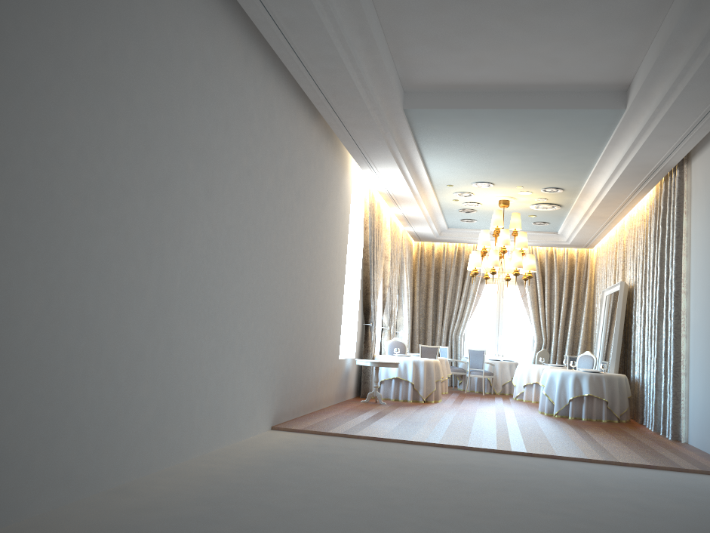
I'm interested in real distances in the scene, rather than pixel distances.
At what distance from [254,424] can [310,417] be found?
72.2 inches

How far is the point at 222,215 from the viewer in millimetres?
6431

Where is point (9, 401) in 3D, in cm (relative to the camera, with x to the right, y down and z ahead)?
(-191, 75, 373)

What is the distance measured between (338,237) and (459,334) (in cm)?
859

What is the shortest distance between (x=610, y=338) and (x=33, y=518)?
39.9 ft

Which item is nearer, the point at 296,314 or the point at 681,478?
the point at 681,478

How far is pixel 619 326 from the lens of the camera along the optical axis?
12.9 m

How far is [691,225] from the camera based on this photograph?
979 cm

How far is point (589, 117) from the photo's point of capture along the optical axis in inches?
353

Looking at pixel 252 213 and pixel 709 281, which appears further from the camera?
pixel 709 281

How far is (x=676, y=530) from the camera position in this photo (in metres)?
4.72

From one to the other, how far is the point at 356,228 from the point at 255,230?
19.9 ft

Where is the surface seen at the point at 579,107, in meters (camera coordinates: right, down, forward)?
(2.94, -2.08, 8.71)

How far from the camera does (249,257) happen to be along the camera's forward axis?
719cm

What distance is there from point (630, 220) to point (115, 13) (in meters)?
11.7

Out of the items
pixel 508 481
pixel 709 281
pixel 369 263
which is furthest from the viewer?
pixel 369 263

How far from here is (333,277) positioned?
10954mm

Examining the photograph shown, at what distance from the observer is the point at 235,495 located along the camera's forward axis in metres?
4.82

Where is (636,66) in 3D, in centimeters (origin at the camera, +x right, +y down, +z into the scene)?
(332, -236, 784)

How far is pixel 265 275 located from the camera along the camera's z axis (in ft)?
25.3

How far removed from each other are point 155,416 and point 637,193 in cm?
962

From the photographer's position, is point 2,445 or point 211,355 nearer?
point 2,445

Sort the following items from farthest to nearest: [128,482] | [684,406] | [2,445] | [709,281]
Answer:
[684,406]
[709,281]
[128,482]
[2,445]
